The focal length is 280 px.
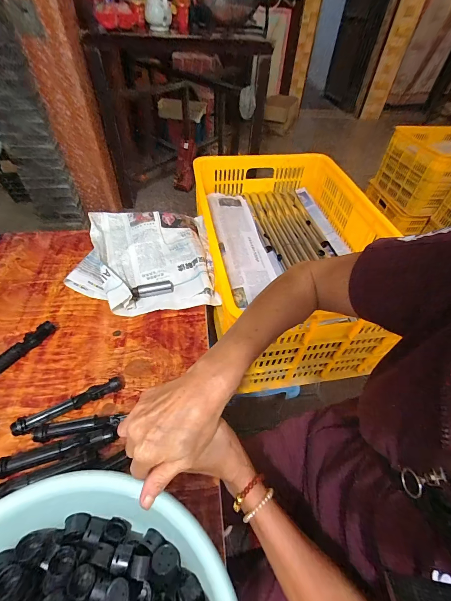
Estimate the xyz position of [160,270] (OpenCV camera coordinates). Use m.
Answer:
(-0.140, -0.064, 0.605)

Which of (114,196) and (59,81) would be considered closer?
(59,81)

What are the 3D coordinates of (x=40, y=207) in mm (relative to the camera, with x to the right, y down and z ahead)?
(-1084, -543, 1660)

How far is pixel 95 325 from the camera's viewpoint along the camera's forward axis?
52.5cm

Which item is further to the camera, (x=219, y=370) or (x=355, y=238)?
(x=355, y=238)

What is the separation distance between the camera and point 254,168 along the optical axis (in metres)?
0.88

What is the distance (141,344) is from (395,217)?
5.346ft

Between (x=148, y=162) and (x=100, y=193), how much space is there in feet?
1.52

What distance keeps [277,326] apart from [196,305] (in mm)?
266

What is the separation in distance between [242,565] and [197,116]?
9.147ft

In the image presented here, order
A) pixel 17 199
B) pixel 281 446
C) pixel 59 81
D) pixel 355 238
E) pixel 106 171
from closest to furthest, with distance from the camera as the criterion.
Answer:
1. pixel 281 446
2. pixel 355 238
3. pixel 59 81
4. pixel 106 171
5. pixel 17 199

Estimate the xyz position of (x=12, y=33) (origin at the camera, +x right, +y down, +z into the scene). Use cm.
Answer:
(-88.6, -111.0, 117.5)

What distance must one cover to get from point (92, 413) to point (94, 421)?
0.101 feet

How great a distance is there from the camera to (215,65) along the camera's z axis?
197.6 centimetres

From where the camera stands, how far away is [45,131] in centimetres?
136.9

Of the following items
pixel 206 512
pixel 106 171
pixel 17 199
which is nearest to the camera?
pixel 206 512

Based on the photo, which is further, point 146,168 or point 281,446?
point 146,168

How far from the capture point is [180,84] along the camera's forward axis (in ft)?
7.04

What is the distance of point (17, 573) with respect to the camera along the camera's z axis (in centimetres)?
27.6

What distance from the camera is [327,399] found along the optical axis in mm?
1169

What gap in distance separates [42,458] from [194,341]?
0.27 meters

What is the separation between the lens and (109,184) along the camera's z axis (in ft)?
5.76

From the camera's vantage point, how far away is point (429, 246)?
247 mm
